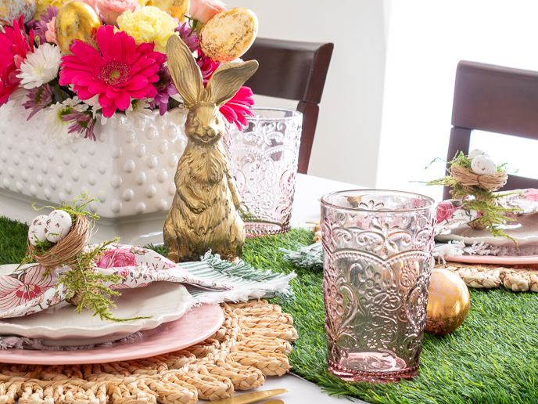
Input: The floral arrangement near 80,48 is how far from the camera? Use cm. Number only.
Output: 133.7
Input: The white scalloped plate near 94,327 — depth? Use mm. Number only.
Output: 1081
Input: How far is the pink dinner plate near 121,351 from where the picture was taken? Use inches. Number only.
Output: 42.4
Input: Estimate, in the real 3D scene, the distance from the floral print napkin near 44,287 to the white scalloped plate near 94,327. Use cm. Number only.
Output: 11.4
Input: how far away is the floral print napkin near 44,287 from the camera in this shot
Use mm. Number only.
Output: 1177
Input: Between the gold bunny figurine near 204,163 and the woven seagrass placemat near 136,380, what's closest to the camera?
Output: woven seagrass placemat
